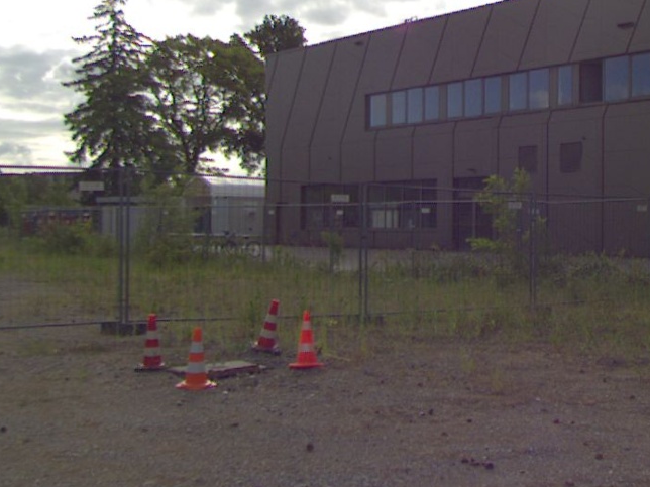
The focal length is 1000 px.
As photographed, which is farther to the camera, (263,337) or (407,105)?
(407,105)

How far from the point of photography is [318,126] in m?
50.2

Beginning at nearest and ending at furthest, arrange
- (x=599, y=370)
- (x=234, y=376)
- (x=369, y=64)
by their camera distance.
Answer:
1. (x=234, y=376)
2. (x=599, y=370)
3. (x=369, y=64)

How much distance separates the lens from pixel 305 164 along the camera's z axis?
168ft

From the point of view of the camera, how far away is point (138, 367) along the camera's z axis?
9.57m

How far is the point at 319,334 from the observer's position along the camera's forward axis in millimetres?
12002

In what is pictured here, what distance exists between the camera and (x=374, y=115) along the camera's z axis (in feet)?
160

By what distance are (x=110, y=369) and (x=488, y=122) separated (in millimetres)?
32347

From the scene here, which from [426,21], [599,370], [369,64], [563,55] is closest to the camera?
[599,370]

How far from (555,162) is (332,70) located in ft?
51.0

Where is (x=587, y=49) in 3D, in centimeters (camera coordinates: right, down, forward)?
(973, -689, 3603)

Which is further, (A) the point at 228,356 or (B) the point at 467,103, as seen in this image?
(B) the point at 467,103

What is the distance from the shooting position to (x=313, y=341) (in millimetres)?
11077

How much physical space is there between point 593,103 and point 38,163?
27197 mm

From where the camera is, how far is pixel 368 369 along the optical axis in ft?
31.3

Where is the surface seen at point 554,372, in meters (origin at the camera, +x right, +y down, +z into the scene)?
(2.21, 1.19, 9.44)

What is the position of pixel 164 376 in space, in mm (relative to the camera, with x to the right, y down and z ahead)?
(-1389, 1128, 9085)

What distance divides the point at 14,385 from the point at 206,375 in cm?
161

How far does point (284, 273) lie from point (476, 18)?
61.7 feet

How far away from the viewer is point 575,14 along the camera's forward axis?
3644 centimetres

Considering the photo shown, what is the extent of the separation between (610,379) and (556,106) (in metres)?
29.5

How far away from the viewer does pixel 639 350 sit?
1073cm

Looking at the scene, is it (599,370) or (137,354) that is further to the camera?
(137,354)
